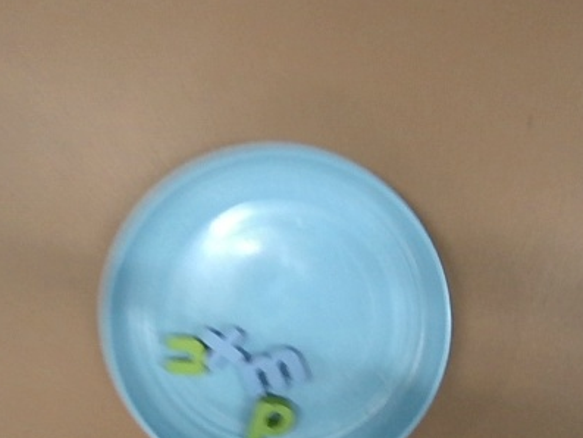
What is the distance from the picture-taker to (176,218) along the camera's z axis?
332mm

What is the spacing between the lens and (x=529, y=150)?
0.334 metres

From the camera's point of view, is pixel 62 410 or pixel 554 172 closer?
pixel 554 172

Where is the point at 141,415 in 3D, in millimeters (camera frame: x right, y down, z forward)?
(-88, 115, 325)

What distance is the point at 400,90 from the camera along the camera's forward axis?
338mm

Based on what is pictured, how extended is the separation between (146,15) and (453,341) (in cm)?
26.7

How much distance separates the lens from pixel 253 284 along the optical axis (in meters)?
0.341

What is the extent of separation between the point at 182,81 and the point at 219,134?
38mm

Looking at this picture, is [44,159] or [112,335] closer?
[112,335]

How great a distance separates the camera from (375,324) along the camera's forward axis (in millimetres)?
335

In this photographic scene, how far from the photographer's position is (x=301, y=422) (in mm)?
336

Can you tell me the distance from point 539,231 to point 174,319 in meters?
0.224

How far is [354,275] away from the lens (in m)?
0.336

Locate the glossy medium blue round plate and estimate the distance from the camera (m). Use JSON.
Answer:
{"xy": [272, 313], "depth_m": 0.340}

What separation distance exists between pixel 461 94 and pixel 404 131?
3.9 centimetres

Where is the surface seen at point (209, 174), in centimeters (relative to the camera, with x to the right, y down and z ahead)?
(-4.6, -2.4, 32.4)

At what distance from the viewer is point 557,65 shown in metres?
0.332
